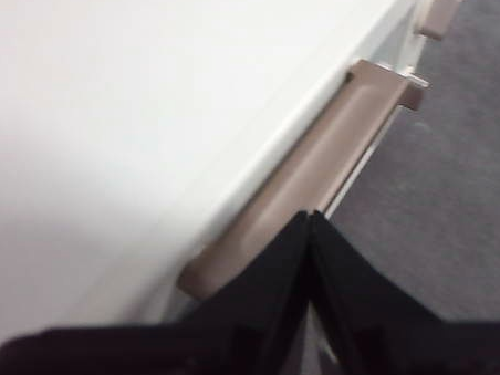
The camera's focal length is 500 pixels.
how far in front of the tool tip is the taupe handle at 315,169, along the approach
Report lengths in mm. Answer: 70
